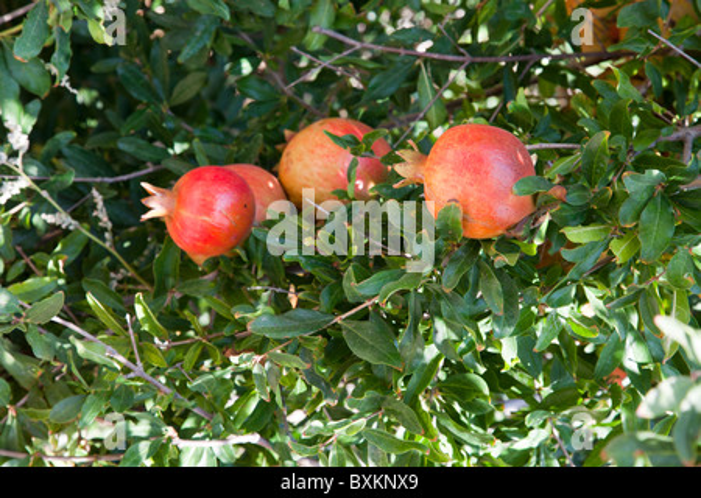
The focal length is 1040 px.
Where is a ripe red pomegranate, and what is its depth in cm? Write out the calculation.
Pixel: (474, 176)
Endpoints: (401, 151), (535, 206)
Span in the image = sqrt((535 - 401)**2 + (206 - 151)**2) = 145 px
True span ~ 10.2 cm
Depth = focal length * true span / span in the image = 1040 * 10.2 / 145 = 73.2 cm
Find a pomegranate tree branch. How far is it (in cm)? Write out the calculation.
Pixel: (471, 58)
Endpoints: (312, 30), (630, 55)
Span in the image = sqrt((630 - 312)**2 + (55 - 30)**2) = 319 px
True span ~ 27.4 cm
Depth = focal length * true span / span in the image = 1040 * 27.4 / 319 = 89.3 cm
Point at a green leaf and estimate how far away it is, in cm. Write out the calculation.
Pixel: (290, 322)
Endpoints: (248, 329), (334, 318)
Span in the image = sqrt((334 - 248)**2 + (329 - 318)**2) = 87 px
True span ~ 6.4 cm
Depth = focal length * true span / span in the image = 1040 * 6.4 / 87 = 76.5 cm
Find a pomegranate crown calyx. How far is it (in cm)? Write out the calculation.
Pixel: (410, 165)
Endpoints: (407, 184), (415, 143)
Span in the image = sqrt((415 - 407)**2 + (184 - 143)**2) = 42 px
True span ~ 3.1 cm
Depth = focal length * true span / span in the image = 1040 * 3.1 / 42 = 76.8 cm
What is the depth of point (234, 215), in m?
0.87
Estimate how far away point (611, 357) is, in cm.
77.8
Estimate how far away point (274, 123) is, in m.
0.99
